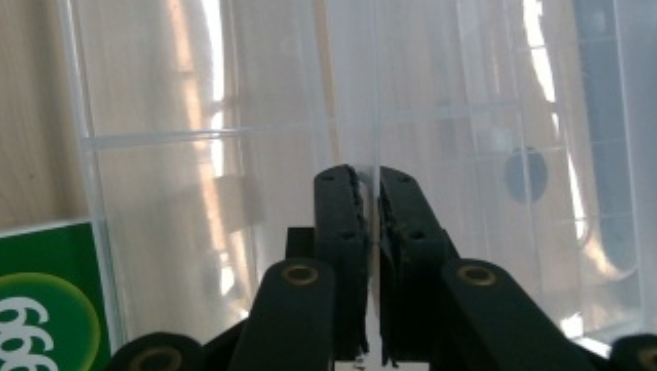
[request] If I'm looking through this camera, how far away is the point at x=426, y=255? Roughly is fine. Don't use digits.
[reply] Eight centimetres
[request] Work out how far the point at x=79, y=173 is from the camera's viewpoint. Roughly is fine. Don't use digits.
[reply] Twenty-five centimetres
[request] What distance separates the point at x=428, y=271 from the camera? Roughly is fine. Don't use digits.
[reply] Eight centimetres
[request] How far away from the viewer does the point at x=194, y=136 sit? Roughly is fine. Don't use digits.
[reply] Twenty-seven centimetres
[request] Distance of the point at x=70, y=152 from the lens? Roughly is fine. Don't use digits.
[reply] Twenty-five centimetres
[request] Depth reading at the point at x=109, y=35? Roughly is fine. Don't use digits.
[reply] Twenty-six centimetres
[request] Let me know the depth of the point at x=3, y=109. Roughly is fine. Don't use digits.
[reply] Twenty-three centimetres
